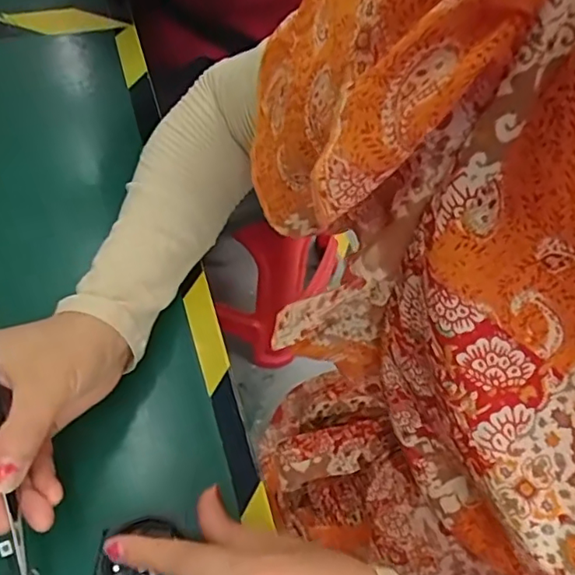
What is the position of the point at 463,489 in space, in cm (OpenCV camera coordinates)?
(10.5, 12.1, 33.9)

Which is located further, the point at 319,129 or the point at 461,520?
the point at 461,520

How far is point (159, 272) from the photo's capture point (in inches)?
13.47

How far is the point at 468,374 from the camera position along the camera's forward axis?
0.25m

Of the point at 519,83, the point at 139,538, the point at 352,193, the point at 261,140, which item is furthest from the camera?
the point at 261,140

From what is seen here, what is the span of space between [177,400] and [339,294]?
157 mm

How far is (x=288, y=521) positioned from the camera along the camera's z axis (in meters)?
0.47

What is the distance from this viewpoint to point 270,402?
1.11m

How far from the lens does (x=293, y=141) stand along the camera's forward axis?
0.29 meters

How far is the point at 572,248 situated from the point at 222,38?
486mm

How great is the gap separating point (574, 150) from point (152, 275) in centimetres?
22.6

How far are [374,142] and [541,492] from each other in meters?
0.17

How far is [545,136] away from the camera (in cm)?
22.2

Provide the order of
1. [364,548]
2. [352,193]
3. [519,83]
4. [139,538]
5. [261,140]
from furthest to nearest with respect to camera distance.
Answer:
[364,548] → [261,140] → [139,538] → [352,193] → [519,83]

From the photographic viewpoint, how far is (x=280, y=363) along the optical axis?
1152 mm

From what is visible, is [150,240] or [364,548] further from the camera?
[364,548]

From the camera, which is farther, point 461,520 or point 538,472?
point 461,520

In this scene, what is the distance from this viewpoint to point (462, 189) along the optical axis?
226mm

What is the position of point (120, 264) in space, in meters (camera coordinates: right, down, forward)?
(-0.097, -0.013, 0.322)

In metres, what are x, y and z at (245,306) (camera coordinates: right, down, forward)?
(-0.097, 0.045, 1.282)

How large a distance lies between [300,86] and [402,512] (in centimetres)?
29.4

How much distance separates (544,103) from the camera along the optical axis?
0.22m

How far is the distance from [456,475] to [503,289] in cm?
14.8
